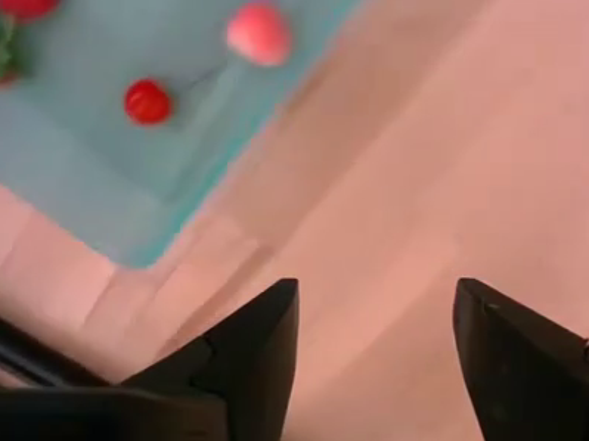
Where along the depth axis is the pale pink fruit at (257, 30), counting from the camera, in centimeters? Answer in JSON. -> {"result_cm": 25.5}
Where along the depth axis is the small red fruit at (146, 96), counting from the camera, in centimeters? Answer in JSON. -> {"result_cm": 26.5}
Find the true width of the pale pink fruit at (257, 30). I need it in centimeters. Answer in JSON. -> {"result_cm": 3.4}
